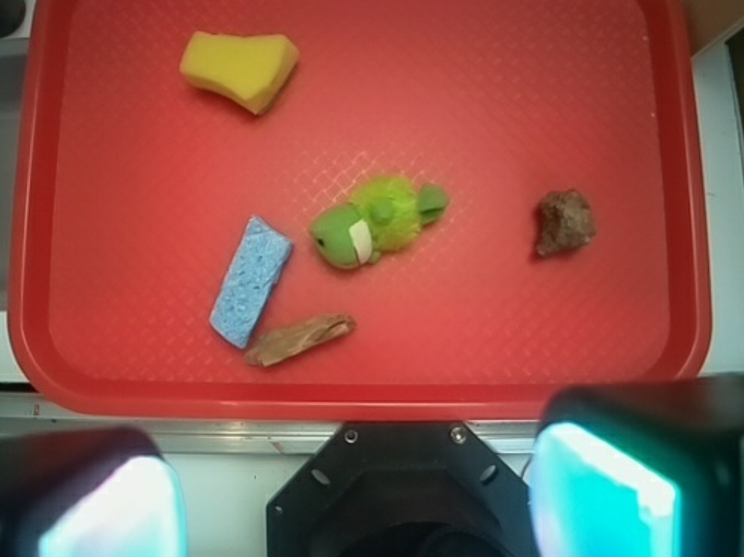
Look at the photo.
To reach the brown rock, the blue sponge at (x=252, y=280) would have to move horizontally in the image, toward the right.
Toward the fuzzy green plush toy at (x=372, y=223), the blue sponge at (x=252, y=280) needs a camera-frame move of 6.4 centimetres right, 2.9 centimetres up and 1.0 centimetres back.
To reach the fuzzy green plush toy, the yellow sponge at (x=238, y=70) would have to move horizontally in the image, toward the right.
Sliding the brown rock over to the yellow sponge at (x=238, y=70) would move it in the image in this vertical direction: up.
